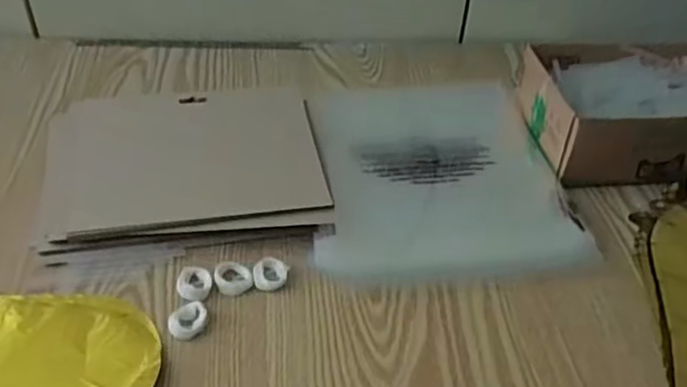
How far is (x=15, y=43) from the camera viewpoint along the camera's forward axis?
0.694 m

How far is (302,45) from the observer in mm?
728

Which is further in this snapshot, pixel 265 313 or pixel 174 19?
pixel 174 19

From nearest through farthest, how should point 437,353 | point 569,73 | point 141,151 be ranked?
point 437,353, point 141,151, point 569,73

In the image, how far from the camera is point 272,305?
17.79 inches

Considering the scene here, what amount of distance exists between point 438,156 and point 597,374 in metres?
0.226

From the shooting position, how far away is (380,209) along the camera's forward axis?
1.745 ft

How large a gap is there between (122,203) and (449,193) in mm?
263

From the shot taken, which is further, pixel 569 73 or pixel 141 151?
pixel 569 73

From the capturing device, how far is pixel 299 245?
1.622ft

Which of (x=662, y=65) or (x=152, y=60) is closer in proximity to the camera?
(x=662, y=65)

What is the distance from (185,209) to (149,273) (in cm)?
6.7

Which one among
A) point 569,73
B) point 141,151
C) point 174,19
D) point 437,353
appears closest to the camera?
point 437,353

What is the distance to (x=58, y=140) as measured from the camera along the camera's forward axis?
0.568m

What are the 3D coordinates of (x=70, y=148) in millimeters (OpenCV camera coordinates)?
(-233, -39, 561)

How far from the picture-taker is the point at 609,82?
2.029 feet

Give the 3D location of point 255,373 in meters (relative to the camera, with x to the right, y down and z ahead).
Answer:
(-0.056, 0.114, 0.412)

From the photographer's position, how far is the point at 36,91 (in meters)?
0.623

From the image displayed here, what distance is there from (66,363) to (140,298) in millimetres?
64

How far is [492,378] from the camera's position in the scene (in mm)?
417

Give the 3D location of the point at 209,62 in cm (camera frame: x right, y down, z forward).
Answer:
(-14.1, -13.8, 69.2)

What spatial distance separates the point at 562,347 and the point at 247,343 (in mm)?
211

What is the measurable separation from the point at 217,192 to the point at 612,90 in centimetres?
37.7
